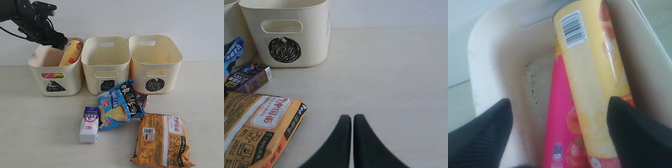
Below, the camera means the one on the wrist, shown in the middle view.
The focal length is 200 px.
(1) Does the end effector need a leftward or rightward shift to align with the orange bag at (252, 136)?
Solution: left
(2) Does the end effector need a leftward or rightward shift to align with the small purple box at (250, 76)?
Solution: left
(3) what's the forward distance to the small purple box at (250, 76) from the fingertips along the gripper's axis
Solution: 273 mm
